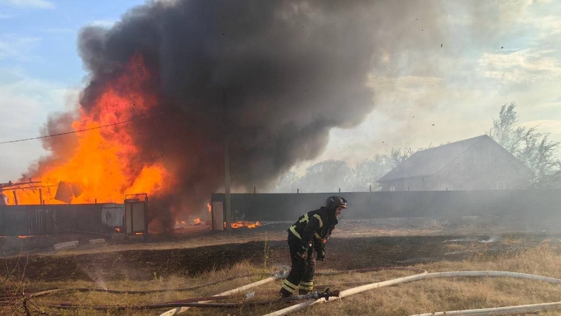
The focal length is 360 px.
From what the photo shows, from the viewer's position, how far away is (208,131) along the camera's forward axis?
21.9 metres

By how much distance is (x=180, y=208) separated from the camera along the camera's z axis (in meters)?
22.1

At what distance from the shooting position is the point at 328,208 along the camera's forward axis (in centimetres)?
635

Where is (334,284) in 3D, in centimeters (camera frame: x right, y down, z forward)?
(109, 255, 718)

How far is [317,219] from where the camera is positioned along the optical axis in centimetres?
612

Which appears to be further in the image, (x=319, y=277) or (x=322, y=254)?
(x=319, y=277)

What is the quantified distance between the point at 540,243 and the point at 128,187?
65.6 ft

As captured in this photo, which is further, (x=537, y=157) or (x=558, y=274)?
(x=537, y=157)

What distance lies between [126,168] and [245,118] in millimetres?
7615

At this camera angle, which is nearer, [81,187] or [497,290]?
[497,290]

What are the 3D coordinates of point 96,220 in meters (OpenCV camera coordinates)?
(-9.07, 3.08, 17.58)

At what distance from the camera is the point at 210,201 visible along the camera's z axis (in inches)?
885

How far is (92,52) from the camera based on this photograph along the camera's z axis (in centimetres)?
2164

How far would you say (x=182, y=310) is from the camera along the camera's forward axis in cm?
569

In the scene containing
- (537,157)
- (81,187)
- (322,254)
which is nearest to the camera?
(322,254)

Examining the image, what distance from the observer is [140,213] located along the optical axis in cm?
1766

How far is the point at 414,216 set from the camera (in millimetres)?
24000

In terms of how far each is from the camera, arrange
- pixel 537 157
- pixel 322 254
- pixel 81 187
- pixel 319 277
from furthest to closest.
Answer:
pixel 537 157, pixel 81 187, pixel 319 277, pixel 322 254

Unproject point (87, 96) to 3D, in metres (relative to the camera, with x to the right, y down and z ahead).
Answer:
(-11.46, -3.69, 21.27)

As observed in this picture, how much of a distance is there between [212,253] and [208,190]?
11.9 metres

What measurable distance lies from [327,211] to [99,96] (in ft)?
62.8

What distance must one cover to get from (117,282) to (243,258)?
11.9 ft

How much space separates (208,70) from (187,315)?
17.6 meters
